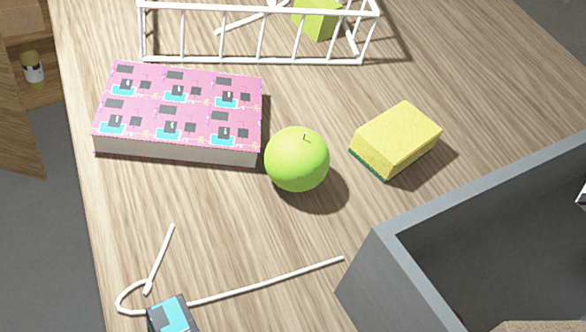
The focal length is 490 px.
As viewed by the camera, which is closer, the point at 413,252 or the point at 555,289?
the point at 413,252

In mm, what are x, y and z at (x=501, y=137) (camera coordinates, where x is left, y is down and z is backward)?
(-277, -38, -654)

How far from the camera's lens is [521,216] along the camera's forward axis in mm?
571

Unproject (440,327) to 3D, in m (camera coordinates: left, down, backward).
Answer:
(-0.102, 0.111, -0.343)

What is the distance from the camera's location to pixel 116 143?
1.665 ft

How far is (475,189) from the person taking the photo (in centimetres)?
42.3

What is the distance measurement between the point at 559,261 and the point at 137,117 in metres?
0.483

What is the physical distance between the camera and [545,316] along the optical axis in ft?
1.624

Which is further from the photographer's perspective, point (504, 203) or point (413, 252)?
point (504, 203)

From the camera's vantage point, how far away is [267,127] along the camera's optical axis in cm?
58.6

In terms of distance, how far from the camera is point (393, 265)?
0.369 metres

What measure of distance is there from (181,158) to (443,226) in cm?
27.7

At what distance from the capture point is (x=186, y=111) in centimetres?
53.7

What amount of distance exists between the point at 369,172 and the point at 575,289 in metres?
0.246

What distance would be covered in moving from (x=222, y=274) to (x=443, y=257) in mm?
230

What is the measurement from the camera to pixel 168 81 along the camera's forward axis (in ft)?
1.838

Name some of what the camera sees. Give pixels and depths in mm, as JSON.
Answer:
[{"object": "block", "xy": [316, 23], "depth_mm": 690}, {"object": "book", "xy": [179, 115], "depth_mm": 532}]
